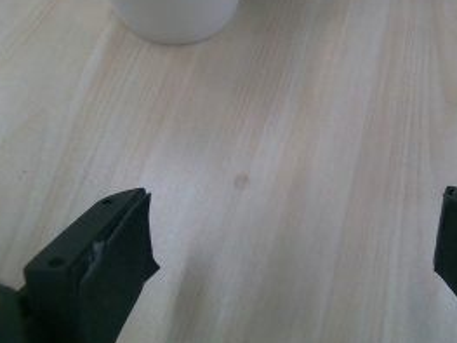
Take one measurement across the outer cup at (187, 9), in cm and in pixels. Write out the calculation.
Real size ≈ 5.1 cm
Edge pixels: (115, 9), (235, 9)
Size in pixels = 235 - 115 = 120 px
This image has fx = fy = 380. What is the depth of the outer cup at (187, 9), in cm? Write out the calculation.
Depth = focal length * real size / size in pixels = 380 * 5.1 / 120 = 16.1 cm
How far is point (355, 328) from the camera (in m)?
0.13
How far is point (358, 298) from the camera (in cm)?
13.8
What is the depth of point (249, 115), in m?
0.16
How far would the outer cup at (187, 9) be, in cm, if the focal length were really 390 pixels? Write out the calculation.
Depth = focal length * real size / size in pixels = 390 * 5.1 / 120 = 16.6 cm
